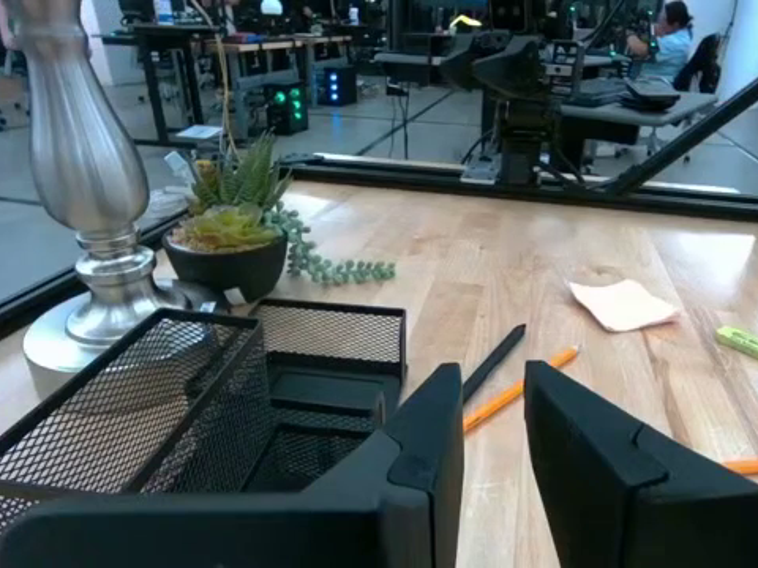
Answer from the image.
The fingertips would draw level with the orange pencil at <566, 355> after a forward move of 0.25 m.
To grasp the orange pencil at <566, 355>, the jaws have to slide right.
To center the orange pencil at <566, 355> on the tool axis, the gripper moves 0.08 m to the right and 0.13 m down.
